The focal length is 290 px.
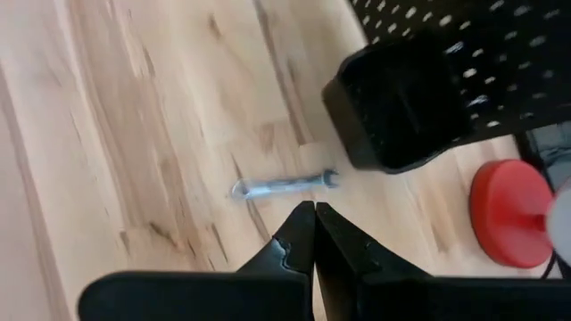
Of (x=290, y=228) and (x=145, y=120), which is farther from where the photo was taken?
(x=145, y=120)

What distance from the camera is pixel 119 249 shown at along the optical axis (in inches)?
9.16

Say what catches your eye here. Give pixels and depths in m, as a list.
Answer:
- black bin (398, 112): 0.312 m

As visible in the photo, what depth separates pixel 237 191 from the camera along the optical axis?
0.893 ft

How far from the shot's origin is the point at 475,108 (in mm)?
277

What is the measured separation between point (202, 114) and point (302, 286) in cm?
25.9

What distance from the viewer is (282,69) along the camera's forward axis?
0.309 metres

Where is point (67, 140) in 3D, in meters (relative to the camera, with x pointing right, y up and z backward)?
(-0.179, 0.017, -0.230)

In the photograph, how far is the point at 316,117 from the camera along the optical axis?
315 millimetres

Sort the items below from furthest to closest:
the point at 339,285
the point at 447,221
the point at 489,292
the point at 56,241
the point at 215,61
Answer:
1. the point at 447,221
2. the point at 215,61
3. the point at 56,241
4. the point at 339,285
5. the point at 489,292

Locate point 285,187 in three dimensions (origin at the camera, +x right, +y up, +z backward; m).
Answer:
(-0.001, -0.026, -0.288)

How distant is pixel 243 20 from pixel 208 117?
0.375 ft

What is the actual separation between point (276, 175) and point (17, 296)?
0.219 metres

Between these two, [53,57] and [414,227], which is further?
[414,227]

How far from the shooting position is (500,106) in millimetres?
261

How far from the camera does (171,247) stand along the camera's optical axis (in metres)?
0.245

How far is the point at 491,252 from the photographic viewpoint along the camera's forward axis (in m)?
0.363

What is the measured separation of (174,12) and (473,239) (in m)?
0.439
